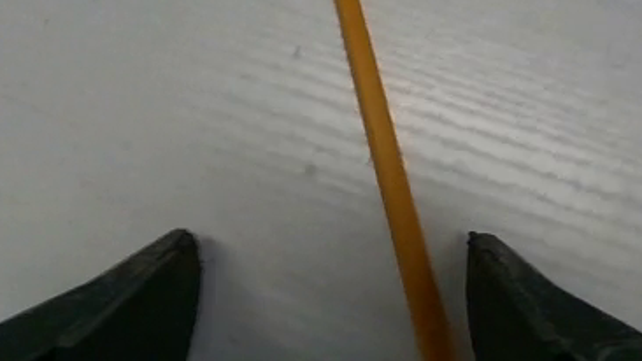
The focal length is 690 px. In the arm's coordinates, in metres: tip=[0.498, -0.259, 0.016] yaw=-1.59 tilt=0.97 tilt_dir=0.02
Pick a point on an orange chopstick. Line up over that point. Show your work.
Orange chopstick: pixel (425, 304)
Spot straight below the gripper: (332, 248)
Offset right in the picture ~ 0.020 m
Offset up in the picture ~ -0.012 m
Picture right, in the arm's axes = (cos(yaw), sin(yaw)) = (cos(-1.59), sin(-1.59)) = (-0.019, -1.000)
Picture up, in the arm's axes = (-sin(yaw), cos(yaw)) = (1.000, -0.019)
Move = offset right * picture right + offset up * picture up = 0.020 * (-0.019, -1.000) + (-0.012) * (1.000, -0.019) = (-0.012, -0.020) m
Target = tip + move = (0.498, -0.259) + (-0.012, -0.020) = (0.486, -0.279) m
Length of the move = sqrt((-0.012)**2 + (-0.020)**2) = 0.023 m
Lined up before the move (within 0.02 m)? 0.023 >= 0.02, so no
